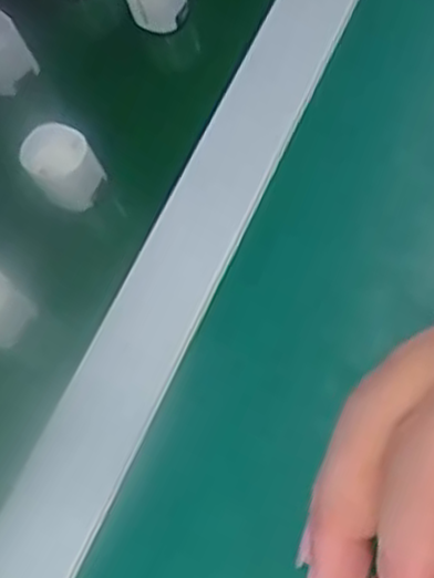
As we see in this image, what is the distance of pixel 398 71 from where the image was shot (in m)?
0.398

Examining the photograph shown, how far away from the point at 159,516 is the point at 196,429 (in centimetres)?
3.8

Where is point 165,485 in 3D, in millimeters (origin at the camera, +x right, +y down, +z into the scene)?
(-21, 83, 350)

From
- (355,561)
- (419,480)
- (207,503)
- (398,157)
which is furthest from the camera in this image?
(398,157)

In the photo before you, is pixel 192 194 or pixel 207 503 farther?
pixel 192 194

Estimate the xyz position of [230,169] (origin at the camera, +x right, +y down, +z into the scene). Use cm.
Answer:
(1.0, -8.4, 56.7)

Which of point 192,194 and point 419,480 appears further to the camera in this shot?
point 192,194

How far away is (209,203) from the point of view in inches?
22.58

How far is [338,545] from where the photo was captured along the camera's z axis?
0.189 meters

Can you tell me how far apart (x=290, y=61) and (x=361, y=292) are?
0.747 feet

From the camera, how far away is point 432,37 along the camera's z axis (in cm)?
39.9

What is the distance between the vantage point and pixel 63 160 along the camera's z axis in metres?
0.383

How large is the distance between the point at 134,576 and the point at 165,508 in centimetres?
2.8

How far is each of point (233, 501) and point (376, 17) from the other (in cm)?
25.8

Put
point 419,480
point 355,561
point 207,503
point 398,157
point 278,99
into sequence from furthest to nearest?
point 278,99
point 398,157
point 207,503
point 355,561
point 419,480

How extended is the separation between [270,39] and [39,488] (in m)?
0.320

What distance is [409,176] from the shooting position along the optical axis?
1.237 feet

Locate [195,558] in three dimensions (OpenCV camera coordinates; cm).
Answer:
(-0.8, 11.1, 34.1)

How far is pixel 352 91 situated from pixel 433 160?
5.6 cm

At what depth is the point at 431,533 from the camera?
0.164 m

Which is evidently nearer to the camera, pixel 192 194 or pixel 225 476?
pixel 225 476

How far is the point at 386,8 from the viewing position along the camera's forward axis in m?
0.421

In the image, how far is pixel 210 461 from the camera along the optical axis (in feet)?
1.148
